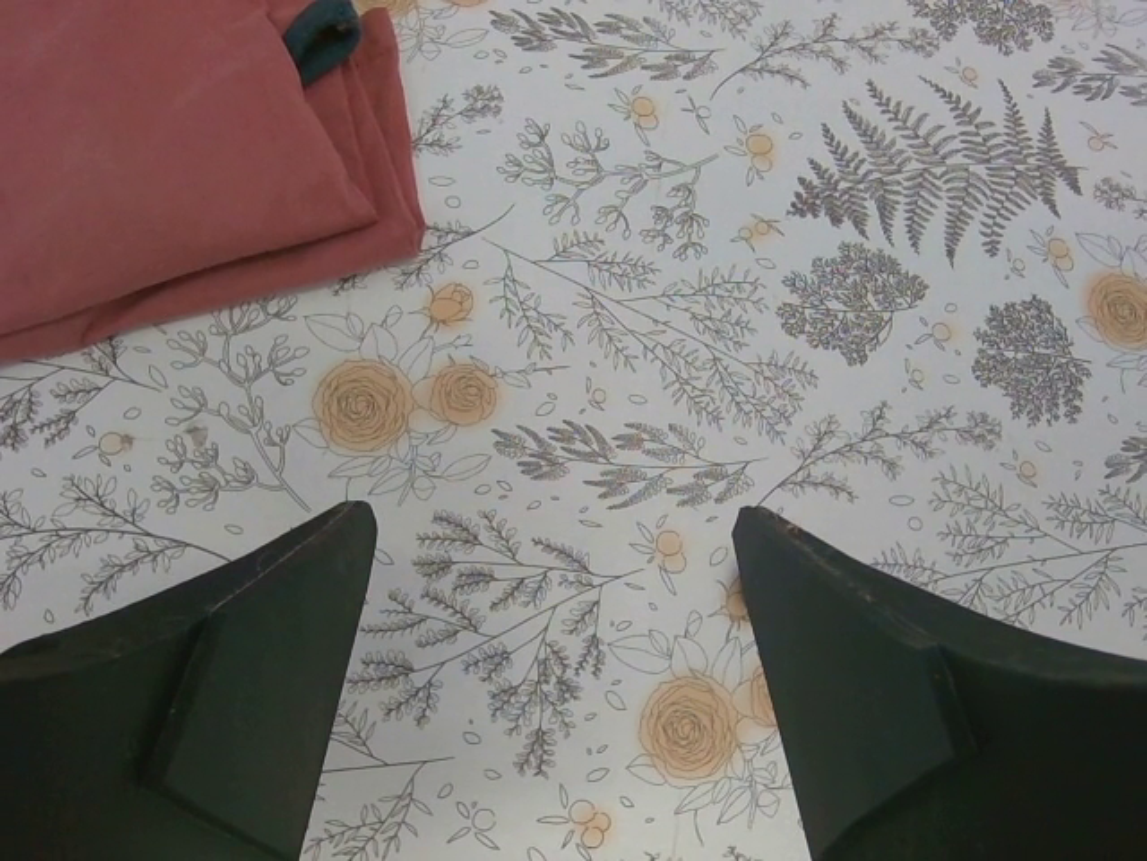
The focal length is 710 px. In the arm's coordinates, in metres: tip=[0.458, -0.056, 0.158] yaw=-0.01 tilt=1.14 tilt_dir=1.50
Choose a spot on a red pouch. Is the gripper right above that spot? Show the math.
Red pouch: pixel (163, 162)
Spot straight below the gripper: (510, 567)
Offset right in the picture ≈ -0.138 m
Offset up in the picture ≈ 0.147 m
Picture right, in the arm's axes = (cos(yaw), sin(yaw)) = (cos(-0.01), sin(-0.01)) = (1.000, -0.010)
Picture up, in the arm's axes = (-sin(yaw), cos(yaw)) = (0.010, 1.000)
Move = offset right · picture right + offset up · picture up = -0.138 · (1.000, -0.010) + 0.147 · (0.010, 1.000) = (-0.137, 0.148) m
Goal = tip + move = (0.458, -0.056) + (-0.137, 0.148) = (0.321, 0.092) m
Length of the move = √((-0.137)² + 0.148²) = 0.202 m
Lined up (within 0.02 m)? 0.202 ≥ 0.02, so no
